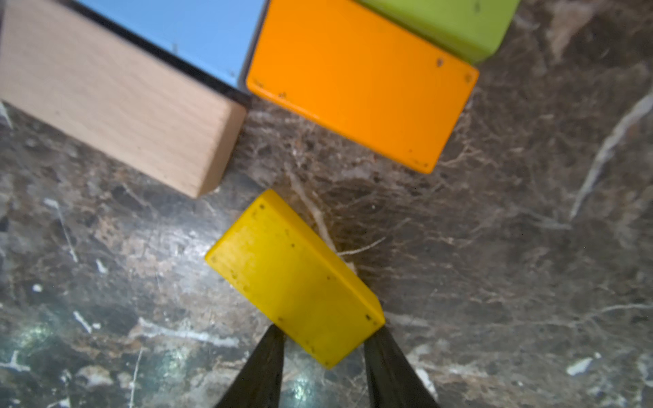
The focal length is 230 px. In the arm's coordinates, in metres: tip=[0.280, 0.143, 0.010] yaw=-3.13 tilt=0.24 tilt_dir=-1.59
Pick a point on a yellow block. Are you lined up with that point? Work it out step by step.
Yellow block: pixel (293, 279)
Going straight down, the gripper lands at: (326, 332)
Error right in the image ≈ -0.011 m
Error up in the image ≈ 0.030 m
Image right, in the arm's axes = (cos(yaw), sin(yaw)) = (cos(-3.13), sin(-3.13)) = (-1.000, -0.012)
Image up, in the arm's axes = (-sin(yaw), cos(yaw)) = (0.012, -1.000)
Move = error right × image right + error up × image up = -0.011 × (-1.000, -0.012) + 0.030 × (0.012, -1.000) = (0.011, -0.030) m
Goal = tip + move = (0.280, 0.143) + (0.011, -0.030) = (0.291, 0.113) m
Distance to move = √(0.011² + (-0.030)²) = 0.032 m
Lined up (within 0.02 m)? 0.032 ≥ 0.02, so no
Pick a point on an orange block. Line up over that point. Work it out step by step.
Orange block: pixel (361, 80)
Going straight down, the gripper lands at: (326, 332)
Error right in the image ≈ 0.008 m
Error up in the image ≈ 0.086 m
Image right, in the arm's axes = (cos(yaw), sin(yaw)) = (cos(-3.13), sin(-3.13)) = (-1.000, -0.012)
Image up, in the arm's axes = (-sin(yaw), cos(yaw)) = (0.012, -1.000)
Move = error right × image right + error up × image up = 0.008 × (-1.000, -0.012) + 0.086 × (0.012, -1.000) = (-0.007, -0.086) m
Goal = tip + move = (0.280, 0.143) + (-0.007, -0.086) = (0.273, 0.057) m
Distance to move = √((-0.007)² + (-0.086)²) = 0.086 m
Lined up before the move (within 0.02 m)? 0.086 ≥ 0.02, so no
